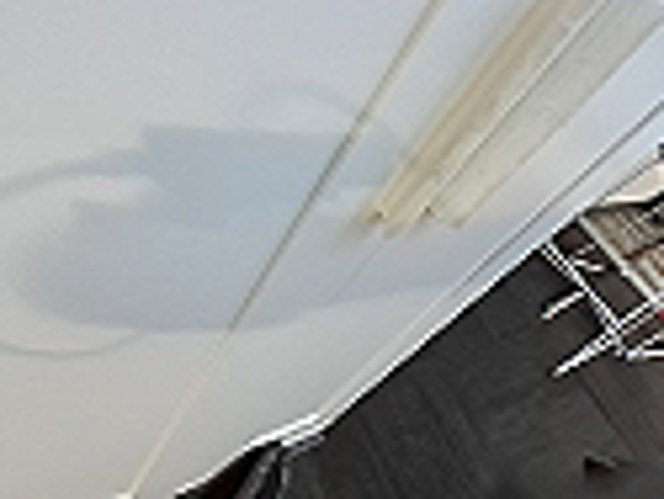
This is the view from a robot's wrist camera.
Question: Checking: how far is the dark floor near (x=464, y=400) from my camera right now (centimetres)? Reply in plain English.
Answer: The dark floor near (x=464, y=400) sits 147.5 cm from the camera.

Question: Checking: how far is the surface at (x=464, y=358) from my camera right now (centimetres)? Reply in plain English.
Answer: The surface at (x=464, y=358) sits 159.4 cm from the camera.

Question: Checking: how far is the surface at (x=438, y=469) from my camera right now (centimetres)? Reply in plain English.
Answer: The surface at (x=438, y=469) sits 127.7 cm from the camera.

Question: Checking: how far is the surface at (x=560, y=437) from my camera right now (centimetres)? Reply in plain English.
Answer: The surface at (x=560, y=437) sits 154.8 cm from the camera.

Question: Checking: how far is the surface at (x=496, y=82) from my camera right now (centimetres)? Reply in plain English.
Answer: The surface at (x=496, y=82) sits 28.2 cm from the camera.

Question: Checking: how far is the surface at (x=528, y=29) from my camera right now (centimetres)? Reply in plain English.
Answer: The surface at (x=528, y=29) sits 26.4 cm from the camera.

